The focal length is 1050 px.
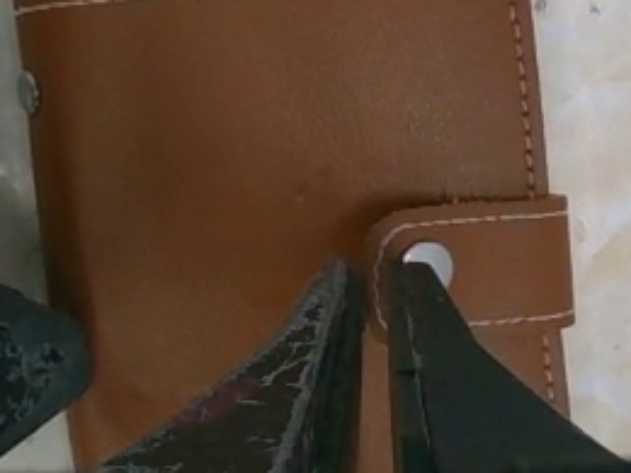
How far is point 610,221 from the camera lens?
187 mm

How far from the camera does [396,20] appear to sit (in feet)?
0.528

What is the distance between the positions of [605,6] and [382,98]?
4.9cm

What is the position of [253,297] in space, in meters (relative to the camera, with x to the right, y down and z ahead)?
(-0.009, 0.009, 0.166)

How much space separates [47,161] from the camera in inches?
6.43

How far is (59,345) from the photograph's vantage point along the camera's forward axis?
0.148m

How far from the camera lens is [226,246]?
6.46 inches

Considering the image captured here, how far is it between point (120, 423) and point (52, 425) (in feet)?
0.048

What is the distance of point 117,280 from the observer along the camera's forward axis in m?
0.164

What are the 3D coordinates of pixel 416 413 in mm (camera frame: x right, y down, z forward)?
(9, 16, 96)

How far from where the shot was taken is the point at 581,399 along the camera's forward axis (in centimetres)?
19.2

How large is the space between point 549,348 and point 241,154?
60mm

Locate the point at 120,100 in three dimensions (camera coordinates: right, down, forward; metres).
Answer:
(-0.029, -0.021, 0.159)

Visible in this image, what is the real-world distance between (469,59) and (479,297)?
38 mm

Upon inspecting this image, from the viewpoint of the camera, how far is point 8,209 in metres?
0.173

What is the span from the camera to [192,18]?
15.8cm
